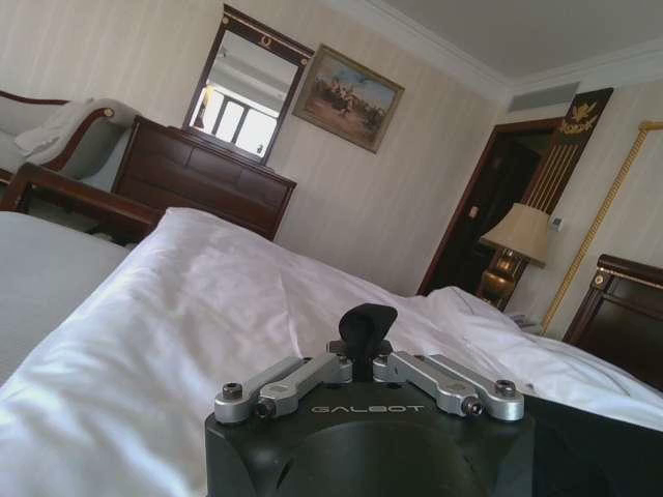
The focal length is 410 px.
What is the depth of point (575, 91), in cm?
295.7
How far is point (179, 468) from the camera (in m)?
0.33
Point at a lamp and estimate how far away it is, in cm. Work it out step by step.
Position in the image: (521, 233)
Opposite edges: (481, 282), (548, 215)
Size in pixels = √((548 − 481)² + (282 − 215)²) = 95 px
Real size ≈ 58.3 cm
Depth = focal length × real size / size in pixels = 410 × 58.3 / 95 = 251.6 cm
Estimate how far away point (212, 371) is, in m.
0.50
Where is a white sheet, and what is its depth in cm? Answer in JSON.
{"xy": [107, 404], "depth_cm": 37.2}
